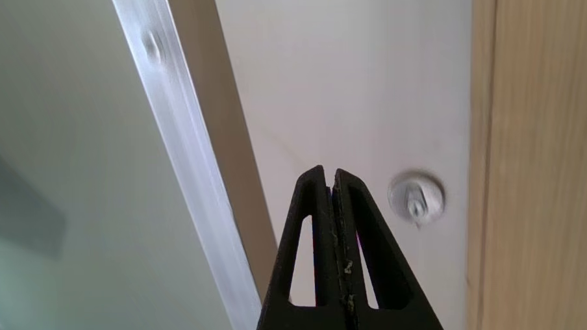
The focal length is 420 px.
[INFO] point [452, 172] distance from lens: 366 mm
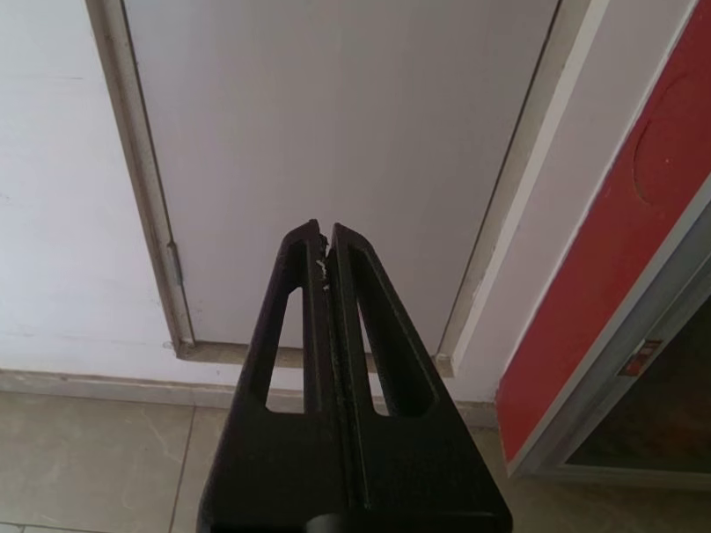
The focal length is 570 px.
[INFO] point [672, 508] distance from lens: 1202 mm
